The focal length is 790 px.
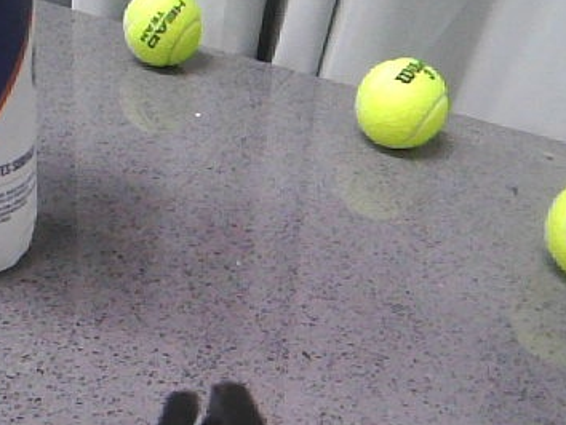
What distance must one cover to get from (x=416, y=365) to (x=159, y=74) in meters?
0.358

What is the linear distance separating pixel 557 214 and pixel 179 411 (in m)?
0.423

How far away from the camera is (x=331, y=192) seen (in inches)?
21.25

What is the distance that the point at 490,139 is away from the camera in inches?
25.67

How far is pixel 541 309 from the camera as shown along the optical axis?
469mm

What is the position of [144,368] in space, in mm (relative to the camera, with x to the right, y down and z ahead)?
(-66, 74, 370)

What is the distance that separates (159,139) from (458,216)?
21.3 cm

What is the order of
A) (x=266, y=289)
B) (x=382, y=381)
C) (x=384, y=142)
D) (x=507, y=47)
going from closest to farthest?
(x=382, y=381)
(x=266, y=289)
(x=384, y=142)
(x=507, y=47)

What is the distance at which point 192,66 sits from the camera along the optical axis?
68.2cm

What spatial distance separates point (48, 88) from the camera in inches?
23.62

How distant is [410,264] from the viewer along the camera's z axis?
48.4cm

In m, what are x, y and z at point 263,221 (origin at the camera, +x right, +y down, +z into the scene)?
(-0.013, 0.006, 0.496)

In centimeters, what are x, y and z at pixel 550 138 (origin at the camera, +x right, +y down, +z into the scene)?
(22.2, -6.2, 68.9)

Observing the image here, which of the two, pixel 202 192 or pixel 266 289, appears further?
pixel 202 192

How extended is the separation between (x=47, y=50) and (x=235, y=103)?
0.565 feet

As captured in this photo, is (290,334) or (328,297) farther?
(328,297)

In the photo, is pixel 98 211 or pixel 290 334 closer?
pixel 290 334

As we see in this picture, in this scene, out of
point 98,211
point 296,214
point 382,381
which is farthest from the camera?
point 296,214

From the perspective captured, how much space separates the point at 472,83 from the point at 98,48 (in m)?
0.328

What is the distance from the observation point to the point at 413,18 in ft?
2.217

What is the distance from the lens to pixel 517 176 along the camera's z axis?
60.6 centimetres

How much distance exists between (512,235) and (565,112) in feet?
0.624

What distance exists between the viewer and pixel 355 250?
487 millimetres
